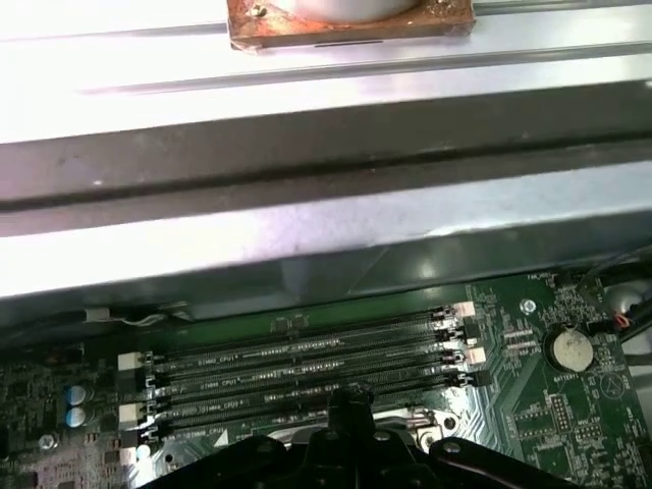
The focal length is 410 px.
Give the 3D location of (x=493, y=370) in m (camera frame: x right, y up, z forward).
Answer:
(0.082, -0.059, 0.196)

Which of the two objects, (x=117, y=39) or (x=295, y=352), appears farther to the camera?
(x=117, y=39)

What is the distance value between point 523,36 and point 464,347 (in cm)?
22.0

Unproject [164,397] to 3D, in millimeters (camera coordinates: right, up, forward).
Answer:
(-71, -66, 178)

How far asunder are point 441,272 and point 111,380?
0.156 meters

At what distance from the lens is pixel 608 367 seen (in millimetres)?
200

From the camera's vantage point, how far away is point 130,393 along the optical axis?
0.548ft

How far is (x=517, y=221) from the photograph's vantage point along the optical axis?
2.04 inches

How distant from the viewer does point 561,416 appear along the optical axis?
7.56 inches

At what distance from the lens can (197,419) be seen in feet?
0.590

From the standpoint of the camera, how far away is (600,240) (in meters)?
0.153

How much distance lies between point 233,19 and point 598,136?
24.9cm

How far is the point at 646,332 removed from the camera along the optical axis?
220mm

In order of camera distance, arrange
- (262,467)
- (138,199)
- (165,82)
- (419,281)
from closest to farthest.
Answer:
1. (138,199)
2. (262,467)
3. (419,281)
4. (165,82)

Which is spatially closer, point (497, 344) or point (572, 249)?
point (572, 249)

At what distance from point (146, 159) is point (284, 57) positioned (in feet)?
0.756

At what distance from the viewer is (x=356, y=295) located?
7.49 inches

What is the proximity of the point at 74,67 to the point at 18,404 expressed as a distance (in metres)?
0.187

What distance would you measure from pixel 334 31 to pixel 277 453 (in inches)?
9.50

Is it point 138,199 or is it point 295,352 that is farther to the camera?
point 295,352

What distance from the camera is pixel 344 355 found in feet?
0.623

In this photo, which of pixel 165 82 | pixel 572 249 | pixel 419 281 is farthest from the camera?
pixel 165 82

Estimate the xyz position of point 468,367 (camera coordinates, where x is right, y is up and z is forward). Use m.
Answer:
(0.065, -0.053, 0.183)
